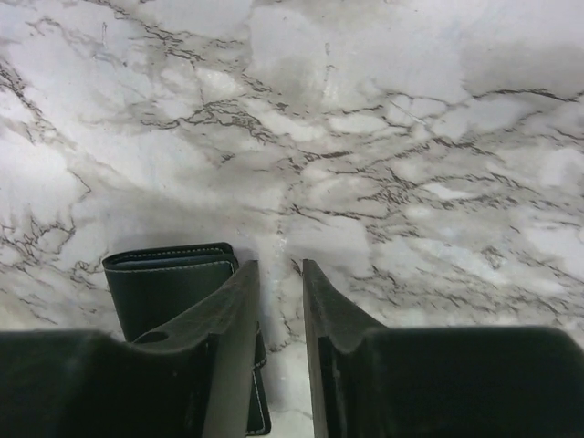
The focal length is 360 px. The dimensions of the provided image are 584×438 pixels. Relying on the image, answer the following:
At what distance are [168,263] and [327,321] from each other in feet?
0.38

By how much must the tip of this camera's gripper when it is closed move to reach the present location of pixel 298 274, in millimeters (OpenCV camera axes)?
(8, 7, 32)

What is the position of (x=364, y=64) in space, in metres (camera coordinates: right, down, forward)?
(0.030, -0.066, 0.151)

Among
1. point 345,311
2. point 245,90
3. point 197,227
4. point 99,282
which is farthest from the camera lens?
point 99,282

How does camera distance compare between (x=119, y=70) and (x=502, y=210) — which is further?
(x=119, y=70)

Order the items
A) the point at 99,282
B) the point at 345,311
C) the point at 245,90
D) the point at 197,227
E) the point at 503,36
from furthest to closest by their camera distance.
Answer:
1. the point at 99,282
2. the point at 197,227
3. the point at 245,90
4. the point at 503,36
5. the point at 345,311

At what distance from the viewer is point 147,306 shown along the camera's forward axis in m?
0.18

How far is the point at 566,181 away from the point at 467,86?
0.06 metres

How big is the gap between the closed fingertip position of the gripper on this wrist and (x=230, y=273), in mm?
34

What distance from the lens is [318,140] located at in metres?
0.16

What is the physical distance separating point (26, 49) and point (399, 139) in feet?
0.63

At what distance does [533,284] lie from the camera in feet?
0.52

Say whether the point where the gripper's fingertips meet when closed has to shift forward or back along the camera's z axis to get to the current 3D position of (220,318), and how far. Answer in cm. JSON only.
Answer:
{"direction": "back", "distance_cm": 6.3}

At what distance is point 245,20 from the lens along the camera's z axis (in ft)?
0.51

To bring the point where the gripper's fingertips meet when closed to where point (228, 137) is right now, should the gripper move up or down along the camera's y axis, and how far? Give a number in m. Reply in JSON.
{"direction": "up", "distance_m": 0.060}

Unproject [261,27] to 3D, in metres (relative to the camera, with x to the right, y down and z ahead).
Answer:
(-0.014, -0.085, 0.156)

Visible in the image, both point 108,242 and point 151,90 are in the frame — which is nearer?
point 151,90

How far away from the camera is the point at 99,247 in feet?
0.67

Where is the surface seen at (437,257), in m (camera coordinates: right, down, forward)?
(0.066, 0.017, 0.164)

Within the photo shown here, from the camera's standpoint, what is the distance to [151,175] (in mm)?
185

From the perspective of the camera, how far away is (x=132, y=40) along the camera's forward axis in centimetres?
16.9

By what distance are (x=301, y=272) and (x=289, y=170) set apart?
51 mm

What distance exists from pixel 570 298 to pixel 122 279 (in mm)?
209

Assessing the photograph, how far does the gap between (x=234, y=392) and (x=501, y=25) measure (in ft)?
0.53

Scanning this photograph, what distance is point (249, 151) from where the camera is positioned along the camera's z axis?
0.17 m

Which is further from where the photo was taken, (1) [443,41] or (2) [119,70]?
(2) [119,70]

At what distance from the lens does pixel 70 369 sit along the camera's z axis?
0.03 m
